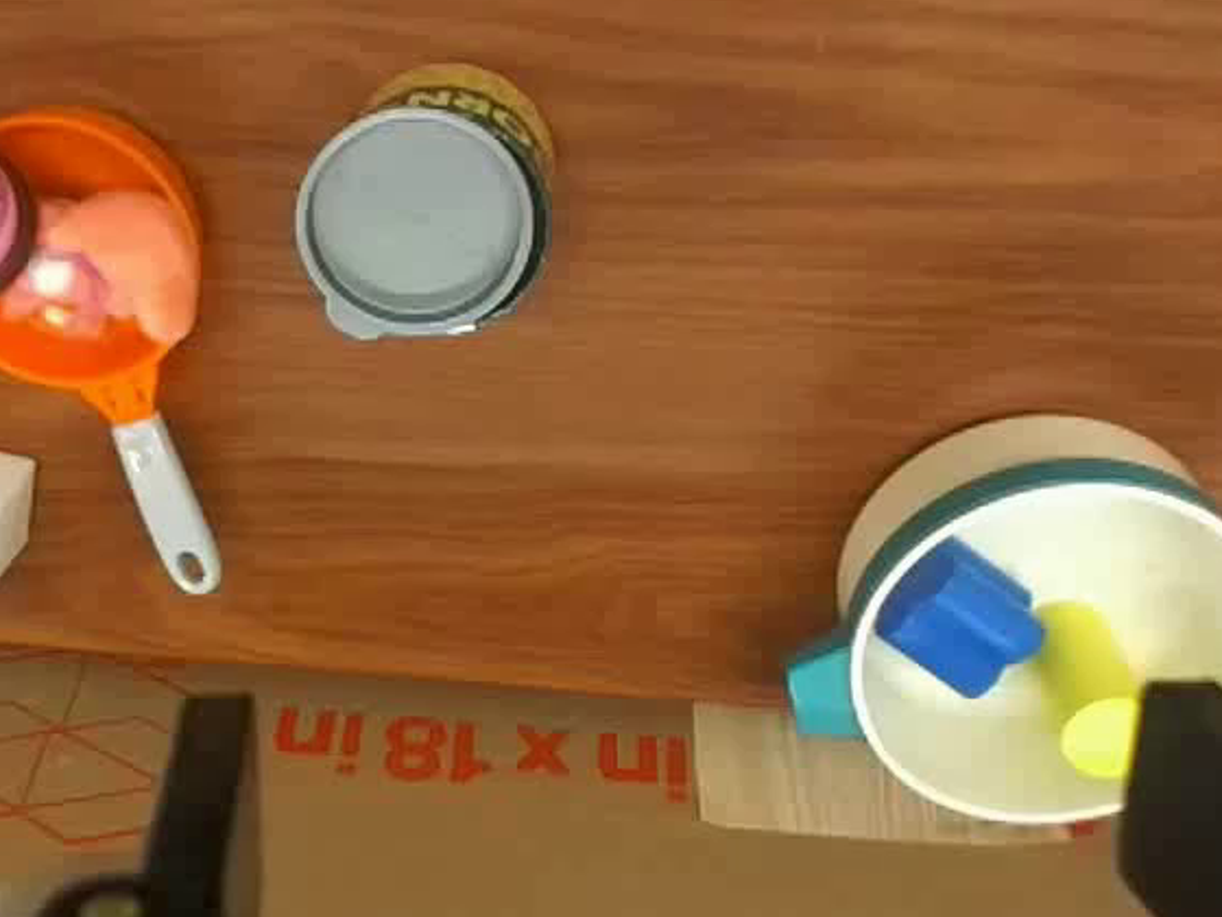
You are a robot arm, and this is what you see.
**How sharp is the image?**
It is somewhat soft and blurry, with fine details smeared.

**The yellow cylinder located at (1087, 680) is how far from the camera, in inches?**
About 20.6 inches

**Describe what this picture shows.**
Seen from above, a wood-grain surface holds an orange pan with pinkish items in it, a can with a grey lid, and a teal and white pot containing a blue object and a yellow object, with dark gripper fingers at the bottom edge.

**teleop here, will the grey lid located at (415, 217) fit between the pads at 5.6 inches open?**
Yes

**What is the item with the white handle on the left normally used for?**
It looks like a pan, which is normally used for cooking food.

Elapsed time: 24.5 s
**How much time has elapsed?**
24.5 seconds

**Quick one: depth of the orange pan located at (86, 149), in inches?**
About 19.0 inches

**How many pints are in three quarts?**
Six pints

